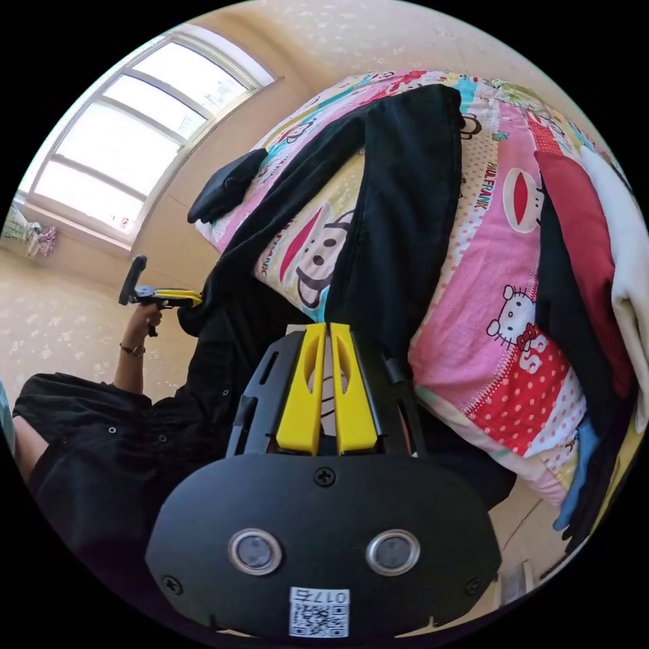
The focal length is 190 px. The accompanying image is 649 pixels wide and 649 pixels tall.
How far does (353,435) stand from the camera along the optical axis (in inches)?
2.41

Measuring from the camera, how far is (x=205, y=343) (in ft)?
1.428

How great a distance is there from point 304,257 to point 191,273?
1552 millimetres

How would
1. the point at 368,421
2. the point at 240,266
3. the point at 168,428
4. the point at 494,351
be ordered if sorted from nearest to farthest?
1. the point at 368,421
2. the point at 494,351
3. the point at 168,428
4. the point at 240,266

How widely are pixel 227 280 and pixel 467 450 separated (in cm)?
64.0

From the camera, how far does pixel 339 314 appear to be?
295 millimetres

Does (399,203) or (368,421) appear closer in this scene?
(368,421)

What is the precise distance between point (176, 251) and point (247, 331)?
4.525 feet

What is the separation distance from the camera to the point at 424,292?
0.239 meters

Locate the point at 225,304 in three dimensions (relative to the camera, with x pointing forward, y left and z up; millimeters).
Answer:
(470, 269, 71)

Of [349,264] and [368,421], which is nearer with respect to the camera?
[368,421]

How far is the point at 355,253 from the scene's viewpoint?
289 mm

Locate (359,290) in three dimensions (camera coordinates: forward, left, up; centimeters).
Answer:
(27.9, -5.2, 6.1)

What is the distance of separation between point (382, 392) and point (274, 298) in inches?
18.41

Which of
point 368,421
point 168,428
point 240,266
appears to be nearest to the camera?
point 368,421

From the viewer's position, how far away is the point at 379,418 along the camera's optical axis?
2.58 inches

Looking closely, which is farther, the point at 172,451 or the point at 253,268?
the point at 253,268

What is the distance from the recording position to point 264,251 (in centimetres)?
43.5

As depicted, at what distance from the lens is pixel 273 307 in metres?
0.508

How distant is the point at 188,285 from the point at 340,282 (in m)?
1.717

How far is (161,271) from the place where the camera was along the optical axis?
117.2cm

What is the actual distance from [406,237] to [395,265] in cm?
5.7

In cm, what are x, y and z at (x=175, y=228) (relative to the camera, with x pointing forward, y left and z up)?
(106.5, 115.3, 78.5)
